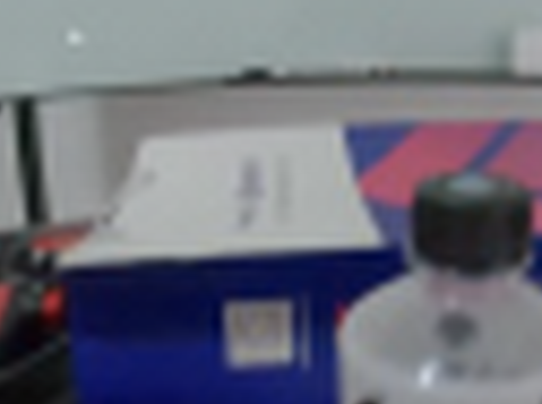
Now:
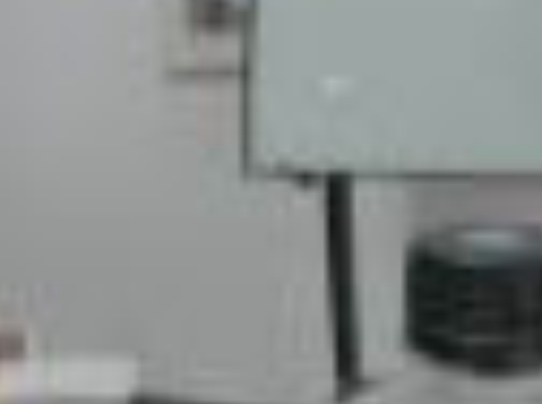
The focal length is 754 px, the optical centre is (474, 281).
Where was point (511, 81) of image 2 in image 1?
[145, 6]
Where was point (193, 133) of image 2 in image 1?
out of view
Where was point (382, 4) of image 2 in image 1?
out of view
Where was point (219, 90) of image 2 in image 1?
out of view
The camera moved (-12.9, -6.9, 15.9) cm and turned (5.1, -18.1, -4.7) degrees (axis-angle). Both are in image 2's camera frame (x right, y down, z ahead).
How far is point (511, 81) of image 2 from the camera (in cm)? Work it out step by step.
Match in image 1: (145, 6)
Lens distortion: too large to triangulate
Estimated depth ~ 70.9 cm
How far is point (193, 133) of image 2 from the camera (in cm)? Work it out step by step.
Match in image 1: out of view, so can't triangulate
Estimated depth ~ 123.1 cm
